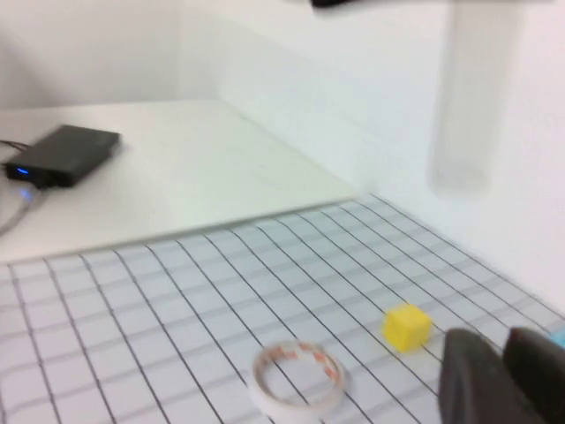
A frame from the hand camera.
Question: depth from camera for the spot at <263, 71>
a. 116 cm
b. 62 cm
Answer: a

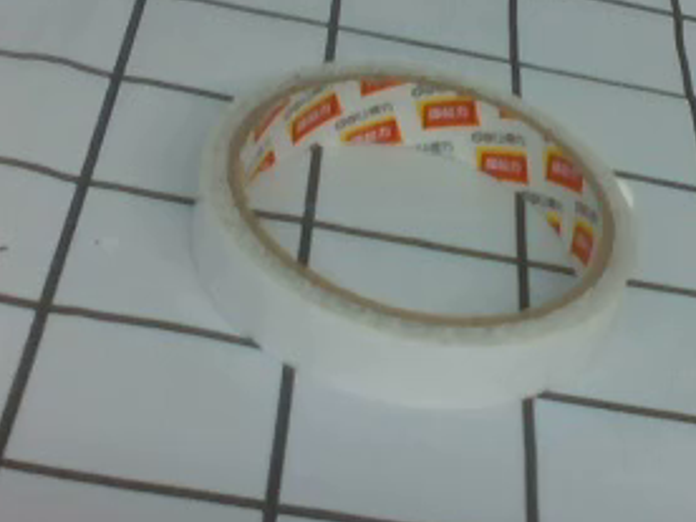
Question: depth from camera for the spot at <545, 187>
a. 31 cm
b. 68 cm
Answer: a

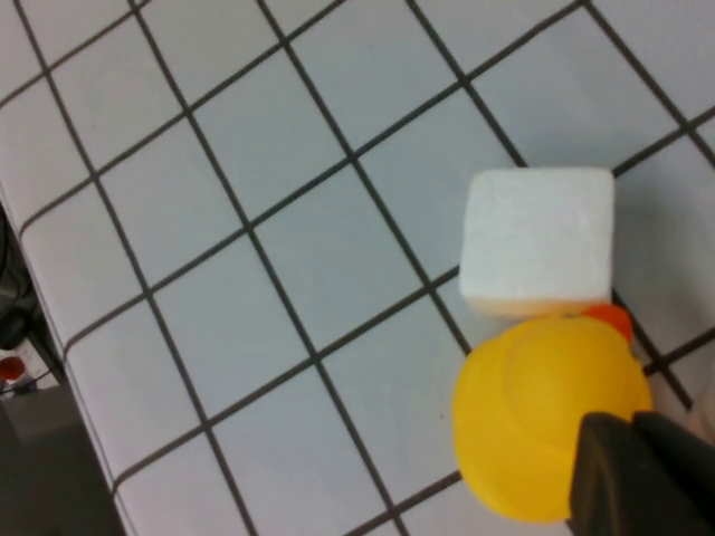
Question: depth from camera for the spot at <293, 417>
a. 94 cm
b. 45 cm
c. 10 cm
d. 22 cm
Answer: d

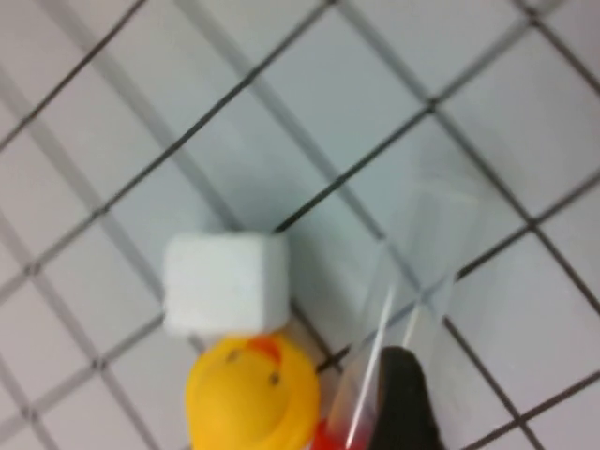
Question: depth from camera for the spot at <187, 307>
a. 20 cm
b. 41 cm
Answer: a

